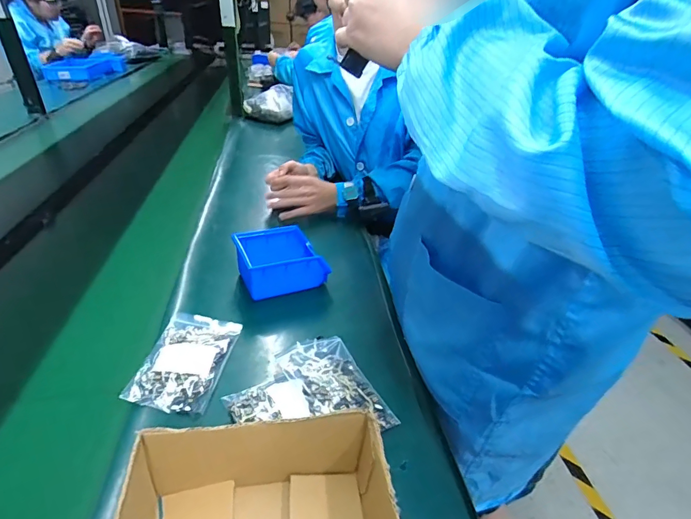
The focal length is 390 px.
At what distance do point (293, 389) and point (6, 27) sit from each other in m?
1.548

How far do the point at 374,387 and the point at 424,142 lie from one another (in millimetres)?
347

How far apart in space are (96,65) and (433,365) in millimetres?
2576

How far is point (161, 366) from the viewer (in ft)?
1.589

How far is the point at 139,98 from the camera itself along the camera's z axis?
2074 millimetres

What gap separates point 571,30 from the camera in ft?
0.878

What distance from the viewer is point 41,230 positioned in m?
0.800

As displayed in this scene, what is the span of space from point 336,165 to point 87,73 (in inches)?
73.18

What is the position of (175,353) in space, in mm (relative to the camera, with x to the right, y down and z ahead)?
(-219, 122, 505)

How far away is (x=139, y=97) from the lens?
2.072 meters

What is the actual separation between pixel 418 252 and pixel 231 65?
1318mm

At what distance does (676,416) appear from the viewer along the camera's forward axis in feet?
4.341

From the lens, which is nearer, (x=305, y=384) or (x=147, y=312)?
(x=305, y=384)

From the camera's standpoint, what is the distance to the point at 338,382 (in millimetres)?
487

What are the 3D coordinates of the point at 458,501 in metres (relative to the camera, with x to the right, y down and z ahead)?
(0.113, 0.242, 0.392)

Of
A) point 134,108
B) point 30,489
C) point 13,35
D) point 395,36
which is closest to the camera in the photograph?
point 395,36

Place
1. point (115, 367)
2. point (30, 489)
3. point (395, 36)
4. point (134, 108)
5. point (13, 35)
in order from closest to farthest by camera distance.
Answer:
point (395, 36), point (30, 489), point (115, 367), point (13, 35), point (134, 108)

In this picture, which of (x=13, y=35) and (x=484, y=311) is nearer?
(x=484, y=311)

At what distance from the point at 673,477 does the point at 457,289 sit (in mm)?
1423

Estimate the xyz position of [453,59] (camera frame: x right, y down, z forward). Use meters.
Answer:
(0.074, -0.137, 0.270)

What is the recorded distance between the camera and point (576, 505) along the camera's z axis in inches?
43.35

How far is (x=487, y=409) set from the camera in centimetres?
42.0

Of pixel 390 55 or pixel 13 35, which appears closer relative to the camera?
pixel 390 55
